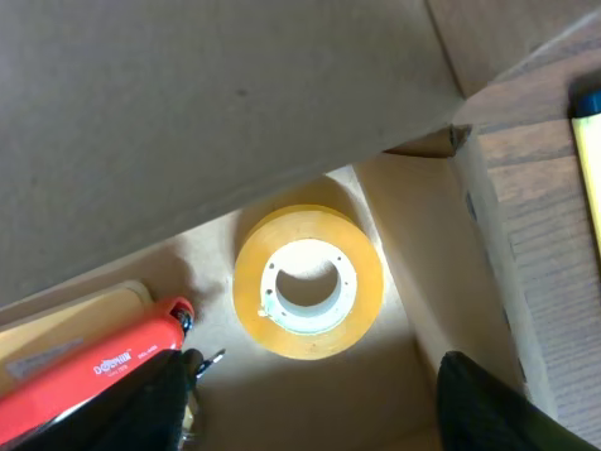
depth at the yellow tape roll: 151 mm
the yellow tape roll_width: 55 mm
